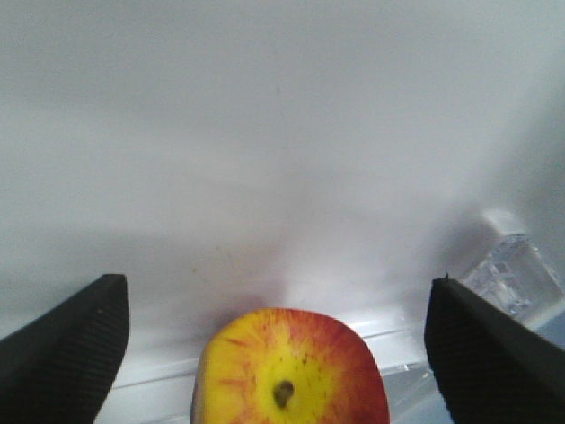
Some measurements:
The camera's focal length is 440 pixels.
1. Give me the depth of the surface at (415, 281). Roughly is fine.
Depth: 26 centimeters.
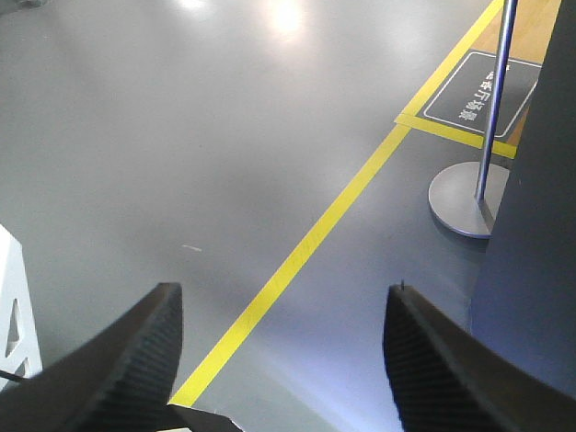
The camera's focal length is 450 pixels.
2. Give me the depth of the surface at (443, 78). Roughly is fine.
Depth: 170 centimeters.
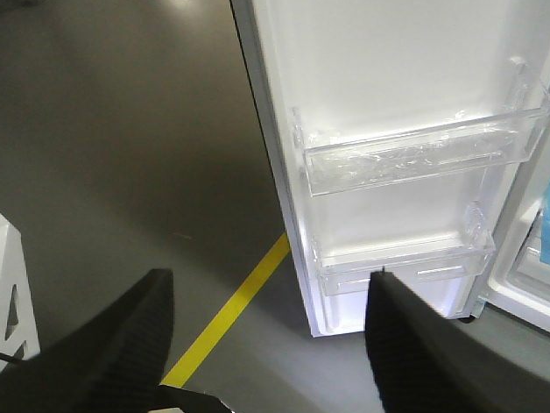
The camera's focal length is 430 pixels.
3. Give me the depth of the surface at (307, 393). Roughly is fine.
Depth: 108 centimeters.
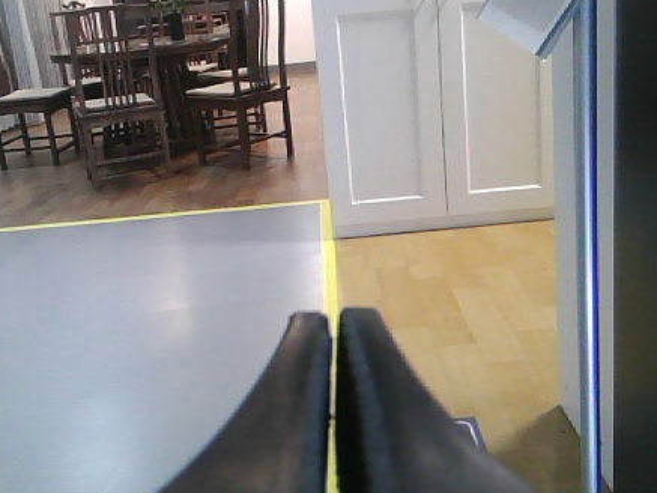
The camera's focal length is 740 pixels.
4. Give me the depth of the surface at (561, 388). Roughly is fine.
Depth: 183 centimeters.
